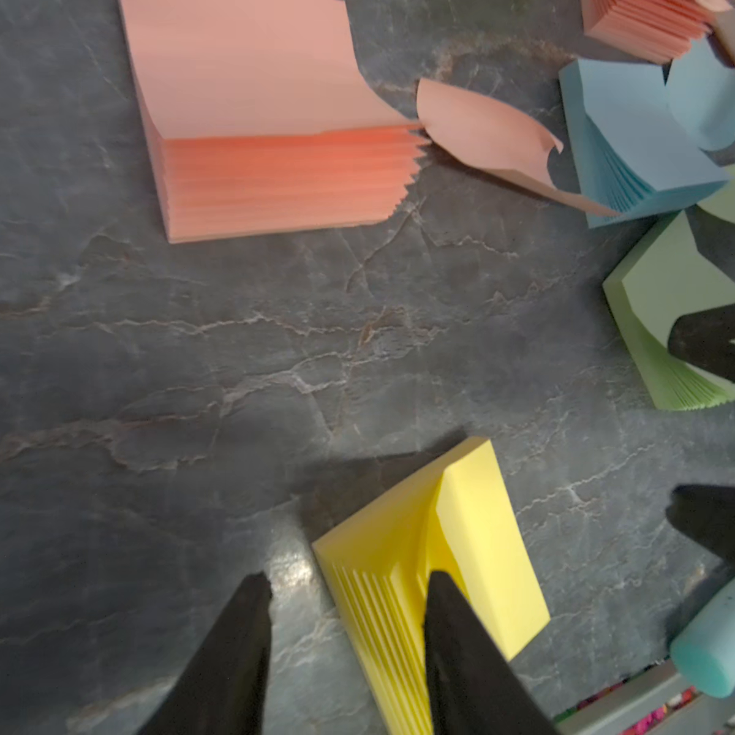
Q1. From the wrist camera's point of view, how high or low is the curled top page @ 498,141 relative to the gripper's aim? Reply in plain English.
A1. Looks like 87 millimeters up.

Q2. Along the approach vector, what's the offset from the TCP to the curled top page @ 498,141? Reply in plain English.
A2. About 145 millimeters.

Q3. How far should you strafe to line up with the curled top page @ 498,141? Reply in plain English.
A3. 72 millimeters right, roughly.

